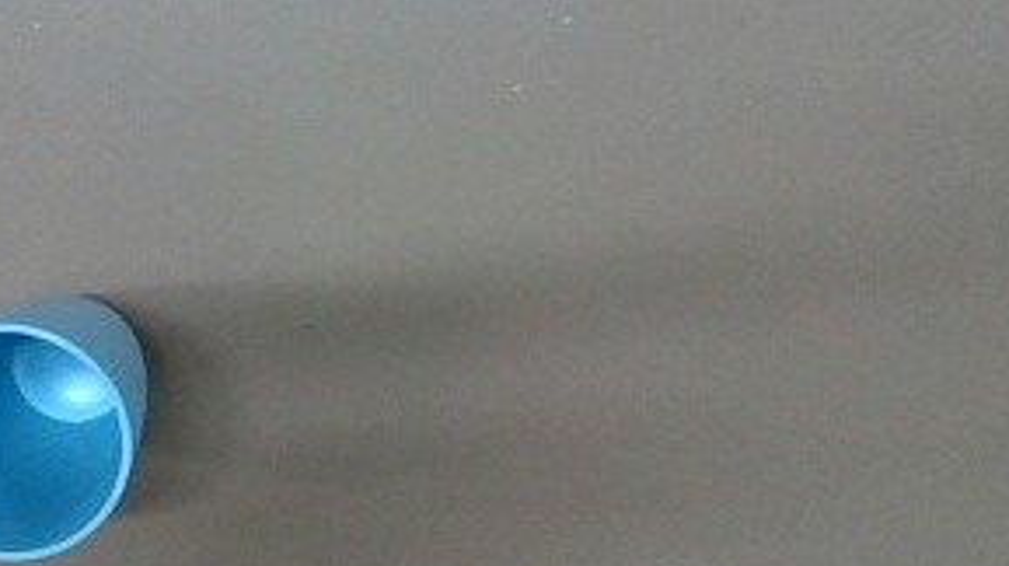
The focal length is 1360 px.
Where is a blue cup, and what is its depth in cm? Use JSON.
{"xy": [12, 424], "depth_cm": 51.4}
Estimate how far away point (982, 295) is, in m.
0.545
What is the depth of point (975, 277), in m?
0.544
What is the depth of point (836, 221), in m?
0.540
